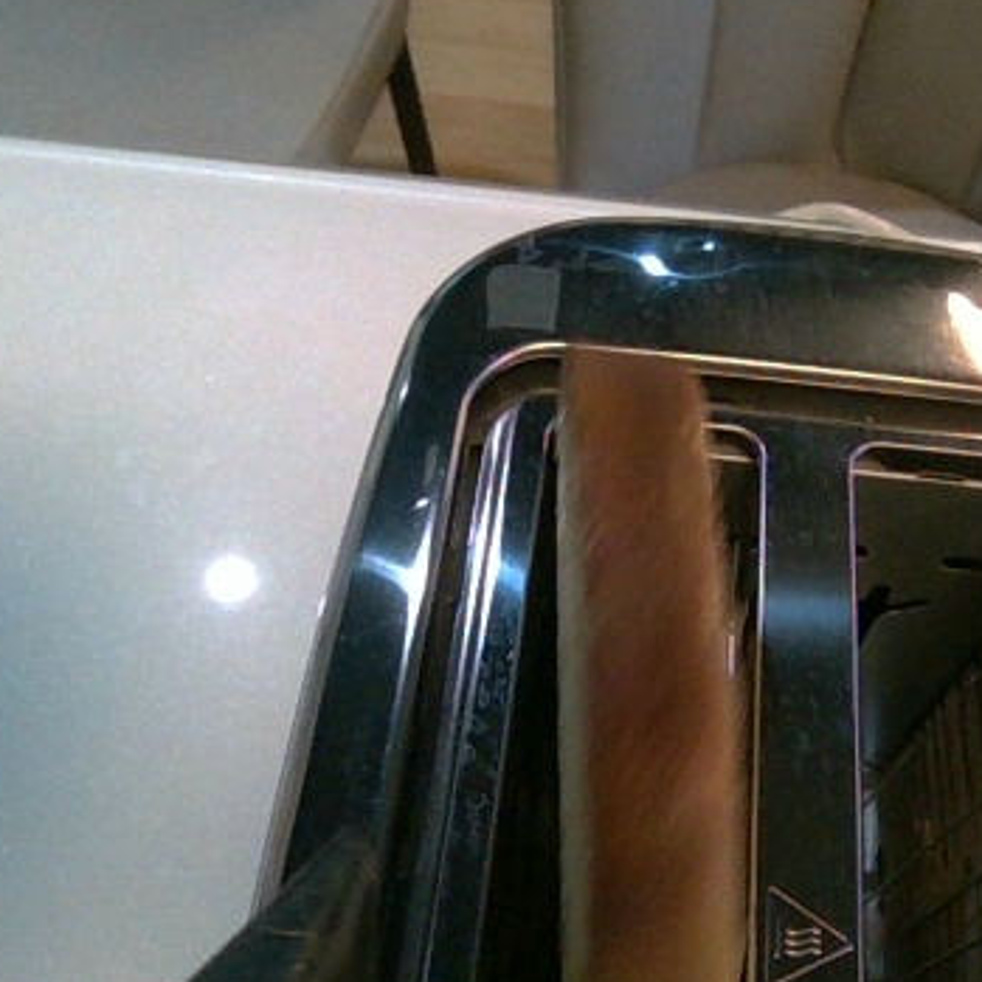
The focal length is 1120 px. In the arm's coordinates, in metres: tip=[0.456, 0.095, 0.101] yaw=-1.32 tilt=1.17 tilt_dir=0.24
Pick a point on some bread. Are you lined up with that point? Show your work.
Bread: at (640, 755)
Where the gripper would land if lowered vertically: (662, 926)
Offset right in the image ≈ -0.002 m
Offset up in the image ≈ 0.017 m
Image right, in the arm's axes = (cos(yaw), sin(yaw)) = (cos(-1.32), sin(-1.32)) = (0.248, -0.969)
Image up, in the arm's axes = (-sin(yaw), cos(yaw)) = (0.969, 0.248)
Move = offset right × image right + offset up × image up = -0.002 × (0.248, -0.969) + 0.017 × (0.969, 0.248) = (0.016, 0.006) m
New position = tip + move = (0.456, 0.095) + (0.016, 0.006) = (0.472, 0.101) m
Distance to move = √(0.016² + 0.006²) = 0.017 m
Lined up (within 0.02 m)? 0.017 < 0.02, so yes
